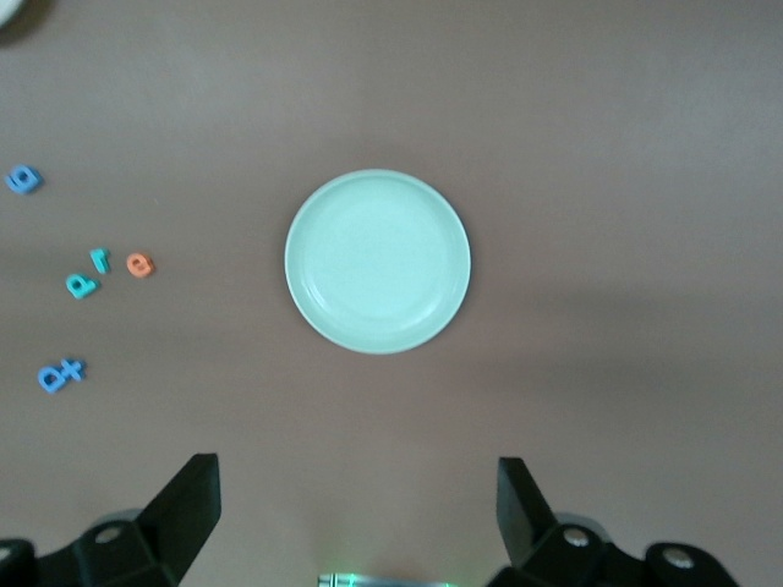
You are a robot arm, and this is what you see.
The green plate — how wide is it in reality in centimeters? 19.9 cm
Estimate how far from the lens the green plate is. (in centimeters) 52.0 cm
